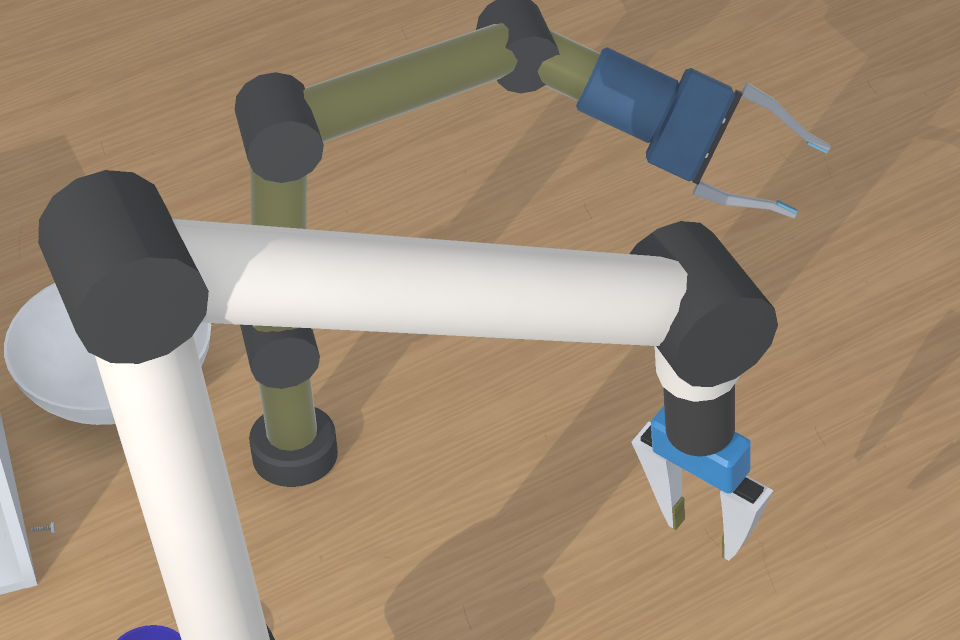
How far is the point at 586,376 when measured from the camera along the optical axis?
6.165ft

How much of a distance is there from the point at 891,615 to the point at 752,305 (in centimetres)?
53.0

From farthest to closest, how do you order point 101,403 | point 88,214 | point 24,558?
point 101,403, point 24,558, point 88,214

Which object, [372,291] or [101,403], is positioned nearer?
[372,291]

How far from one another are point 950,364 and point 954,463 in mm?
129

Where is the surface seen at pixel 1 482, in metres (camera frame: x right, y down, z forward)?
(-0.397, 0.135, 1.615)

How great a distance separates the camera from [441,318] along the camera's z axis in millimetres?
1166

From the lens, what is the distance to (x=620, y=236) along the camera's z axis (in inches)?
79.70

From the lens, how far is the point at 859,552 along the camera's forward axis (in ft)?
5.623

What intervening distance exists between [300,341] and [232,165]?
1.664ft

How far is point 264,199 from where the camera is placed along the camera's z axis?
5.161 ft

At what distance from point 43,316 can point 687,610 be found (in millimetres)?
692

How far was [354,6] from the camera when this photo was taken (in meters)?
2.337

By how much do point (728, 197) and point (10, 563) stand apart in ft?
2.343

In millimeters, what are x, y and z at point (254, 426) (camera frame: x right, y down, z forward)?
(-208, 98, 1796)

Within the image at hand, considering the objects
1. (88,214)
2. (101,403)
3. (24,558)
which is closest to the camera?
(88,214)

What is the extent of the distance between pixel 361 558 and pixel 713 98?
51.1 centimetres

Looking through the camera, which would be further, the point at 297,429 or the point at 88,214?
the point at 297,429

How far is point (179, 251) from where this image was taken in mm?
1065

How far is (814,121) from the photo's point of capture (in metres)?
2.154

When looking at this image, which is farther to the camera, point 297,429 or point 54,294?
point 54,294

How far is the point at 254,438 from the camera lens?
1784mm

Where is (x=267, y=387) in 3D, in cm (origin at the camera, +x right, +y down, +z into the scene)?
(-18.8, 6.0, 172.1)
